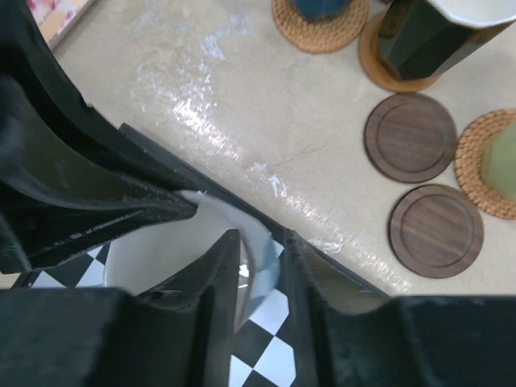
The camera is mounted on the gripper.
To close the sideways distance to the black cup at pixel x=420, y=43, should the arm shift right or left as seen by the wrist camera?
Right.
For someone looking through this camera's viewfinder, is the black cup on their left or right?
Right.
